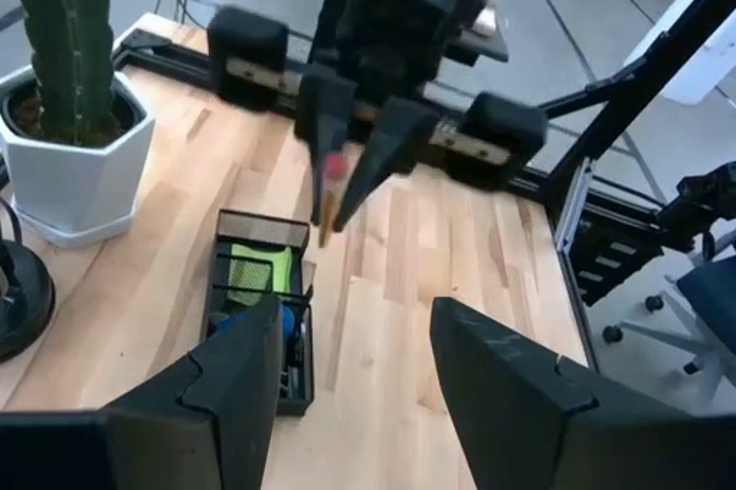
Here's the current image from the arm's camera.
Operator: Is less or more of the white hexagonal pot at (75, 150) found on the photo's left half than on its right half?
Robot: More.
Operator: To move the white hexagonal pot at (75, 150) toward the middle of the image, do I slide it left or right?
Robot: Right.
